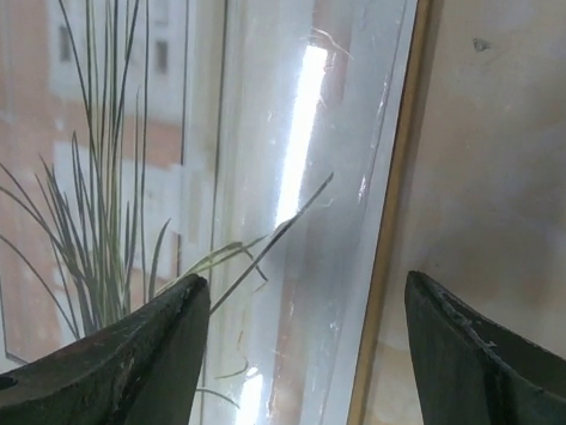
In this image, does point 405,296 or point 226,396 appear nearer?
point 405,296

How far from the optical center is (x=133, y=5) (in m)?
0.160

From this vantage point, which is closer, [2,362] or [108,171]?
[108,171]

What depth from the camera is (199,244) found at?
0.172 metres

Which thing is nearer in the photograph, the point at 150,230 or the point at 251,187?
the point at 251,187

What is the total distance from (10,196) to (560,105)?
0.201 m

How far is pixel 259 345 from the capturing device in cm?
17.1

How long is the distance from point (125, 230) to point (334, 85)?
0.311 feet

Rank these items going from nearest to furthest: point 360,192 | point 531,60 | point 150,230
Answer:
1. point 531,60
2. point 360,192
3. point 150,230

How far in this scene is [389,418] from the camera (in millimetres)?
155

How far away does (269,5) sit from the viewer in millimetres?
139

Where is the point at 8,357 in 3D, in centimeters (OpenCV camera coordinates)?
(-12.6, 6.7, 24.6)

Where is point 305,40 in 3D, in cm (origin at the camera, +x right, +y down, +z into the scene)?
(0.6, -4.5, 13.6)

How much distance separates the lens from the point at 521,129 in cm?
11.8

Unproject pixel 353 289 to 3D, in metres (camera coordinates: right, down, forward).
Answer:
(0.021, 0.022, 0.149)

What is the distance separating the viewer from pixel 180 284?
134 mm

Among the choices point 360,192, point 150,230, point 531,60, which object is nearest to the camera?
point 531,60

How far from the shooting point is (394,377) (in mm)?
151

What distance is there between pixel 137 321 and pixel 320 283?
0.204 feet

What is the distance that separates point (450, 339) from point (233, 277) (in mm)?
84

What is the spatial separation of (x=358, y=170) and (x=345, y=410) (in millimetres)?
77

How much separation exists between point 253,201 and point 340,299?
0.039m

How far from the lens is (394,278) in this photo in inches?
5.62
